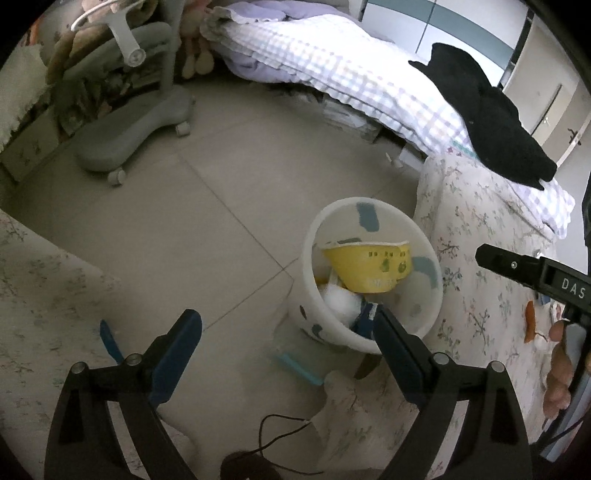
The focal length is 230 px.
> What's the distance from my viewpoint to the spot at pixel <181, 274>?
48.4 cm
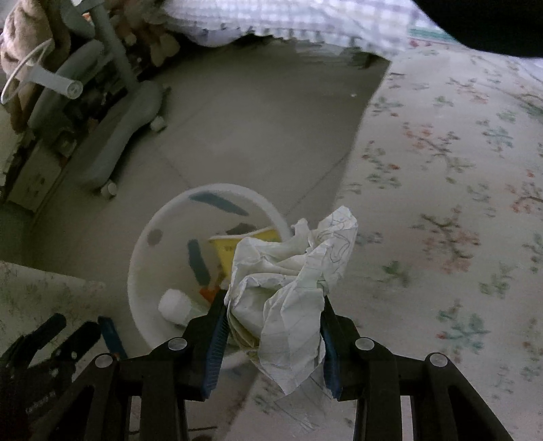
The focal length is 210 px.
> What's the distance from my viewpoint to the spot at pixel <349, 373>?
6.1 cm
